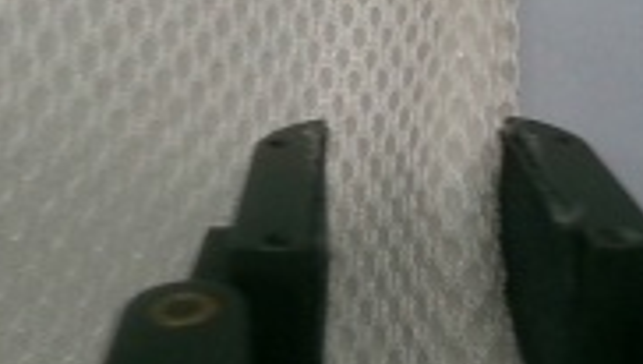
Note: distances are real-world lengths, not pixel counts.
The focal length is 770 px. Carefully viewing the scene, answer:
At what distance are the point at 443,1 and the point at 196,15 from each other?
0.127ft

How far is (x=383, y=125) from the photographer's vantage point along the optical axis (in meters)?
0.109

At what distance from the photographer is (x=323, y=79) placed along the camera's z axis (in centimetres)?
11.6

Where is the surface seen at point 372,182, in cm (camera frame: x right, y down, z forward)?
(0.7, 0.0, 10.5)

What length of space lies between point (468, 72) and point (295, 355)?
51mm

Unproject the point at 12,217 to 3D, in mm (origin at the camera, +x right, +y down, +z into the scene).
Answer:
(-43, 5, 111)

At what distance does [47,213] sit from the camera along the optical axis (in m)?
0.112

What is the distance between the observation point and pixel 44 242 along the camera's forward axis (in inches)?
4.40

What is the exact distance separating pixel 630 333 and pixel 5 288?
0.272 feet

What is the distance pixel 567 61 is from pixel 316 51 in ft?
0.132

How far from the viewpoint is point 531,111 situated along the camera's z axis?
0.107 m

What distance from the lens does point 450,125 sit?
0.338 ft

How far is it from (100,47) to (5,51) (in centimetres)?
1.3

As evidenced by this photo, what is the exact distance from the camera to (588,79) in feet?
0.394

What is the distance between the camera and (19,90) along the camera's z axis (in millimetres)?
113

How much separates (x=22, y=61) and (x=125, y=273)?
0.112 feet

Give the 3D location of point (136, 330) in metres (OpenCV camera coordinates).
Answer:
(-0.016, 0.013, 0.068)

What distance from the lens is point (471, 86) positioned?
10.5cm
